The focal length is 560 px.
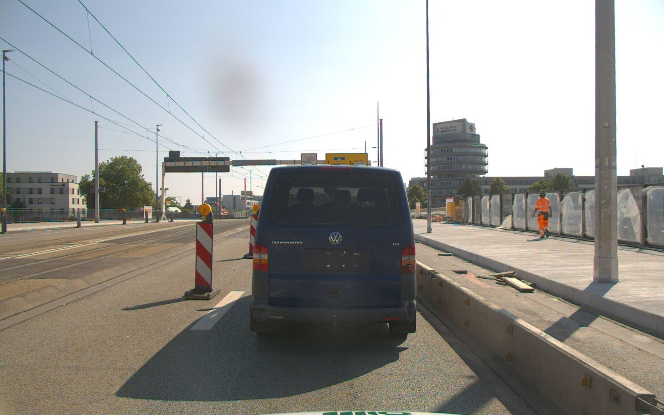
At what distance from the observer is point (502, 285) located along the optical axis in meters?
11.6

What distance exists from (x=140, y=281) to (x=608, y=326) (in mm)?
8249

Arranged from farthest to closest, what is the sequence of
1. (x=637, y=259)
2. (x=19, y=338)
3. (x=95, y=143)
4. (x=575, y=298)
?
(x=95, y=143) → (x=637, y=259) → (x=575, y=298) → (x=19, y=338)

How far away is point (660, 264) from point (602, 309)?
4514 millimetres

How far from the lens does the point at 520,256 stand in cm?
1505

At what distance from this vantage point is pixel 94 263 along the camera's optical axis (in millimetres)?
12811

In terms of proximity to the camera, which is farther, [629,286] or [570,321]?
[629,286]

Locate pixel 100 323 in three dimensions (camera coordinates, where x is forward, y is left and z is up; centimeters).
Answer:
(704, 299, -143)

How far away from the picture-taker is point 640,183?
1737 cm

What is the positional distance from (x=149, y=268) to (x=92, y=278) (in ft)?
8.88

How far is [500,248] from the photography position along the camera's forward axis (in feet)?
57.6

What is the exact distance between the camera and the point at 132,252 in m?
15.2

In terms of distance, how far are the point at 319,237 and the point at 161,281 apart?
244 inches

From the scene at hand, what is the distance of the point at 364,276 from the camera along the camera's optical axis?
576cm

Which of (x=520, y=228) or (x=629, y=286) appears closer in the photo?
(x=629, y=286)

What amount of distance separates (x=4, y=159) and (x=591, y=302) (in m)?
42.4

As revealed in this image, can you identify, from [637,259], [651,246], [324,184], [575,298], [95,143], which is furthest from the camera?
[95,143]

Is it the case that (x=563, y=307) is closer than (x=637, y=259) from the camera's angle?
Yes

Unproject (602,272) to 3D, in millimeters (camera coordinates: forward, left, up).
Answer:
(10269, -4885, -1204)

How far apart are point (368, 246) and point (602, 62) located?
709cm

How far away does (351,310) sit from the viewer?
18.7 feet

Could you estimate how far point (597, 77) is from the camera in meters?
10.4

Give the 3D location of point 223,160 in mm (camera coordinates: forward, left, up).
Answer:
(77951, 15908, 5767)
